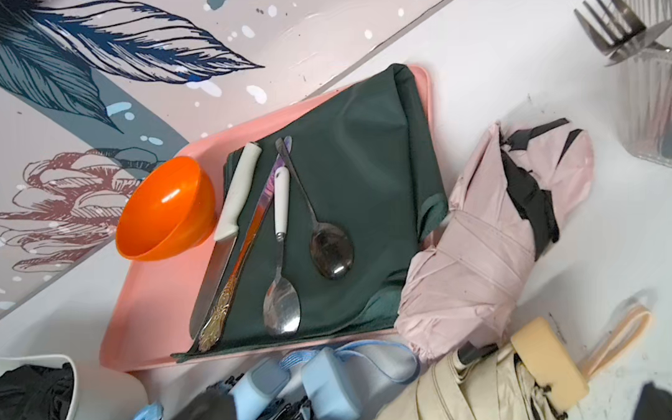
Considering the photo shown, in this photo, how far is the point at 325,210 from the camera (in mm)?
429

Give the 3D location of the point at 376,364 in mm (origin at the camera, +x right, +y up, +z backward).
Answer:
(33, -103, -314)

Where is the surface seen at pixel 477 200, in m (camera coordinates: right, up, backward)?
(0.099, 0.006, -0.275)

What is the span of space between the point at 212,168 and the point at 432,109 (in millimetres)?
297

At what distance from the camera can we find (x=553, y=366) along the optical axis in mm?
220

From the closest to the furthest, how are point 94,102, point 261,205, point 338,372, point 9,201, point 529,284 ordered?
point 529,284, point 338,372, point 261,205, point 94,102, point 9,201

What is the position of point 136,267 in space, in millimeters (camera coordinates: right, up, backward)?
(-221, -59, -562)

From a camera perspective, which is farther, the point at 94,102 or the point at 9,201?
the point at 9,201

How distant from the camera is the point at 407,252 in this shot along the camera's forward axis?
0.339 metres

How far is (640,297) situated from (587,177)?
8.6cm

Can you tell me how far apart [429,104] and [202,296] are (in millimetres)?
294

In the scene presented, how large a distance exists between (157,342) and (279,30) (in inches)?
13.91

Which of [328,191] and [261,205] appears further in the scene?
[261,205]

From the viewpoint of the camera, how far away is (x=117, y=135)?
0.605m

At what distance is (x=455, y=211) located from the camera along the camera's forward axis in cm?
29.2

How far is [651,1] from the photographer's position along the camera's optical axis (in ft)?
0.757

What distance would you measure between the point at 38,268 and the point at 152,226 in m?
0.300

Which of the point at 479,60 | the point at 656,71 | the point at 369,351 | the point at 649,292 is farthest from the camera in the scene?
the point at 479,60

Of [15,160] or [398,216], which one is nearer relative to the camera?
[398,216]

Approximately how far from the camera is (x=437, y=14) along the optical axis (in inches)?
18.83

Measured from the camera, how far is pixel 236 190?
1.646ft

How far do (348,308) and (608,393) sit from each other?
20.1 cm

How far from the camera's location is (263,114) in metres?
0.607
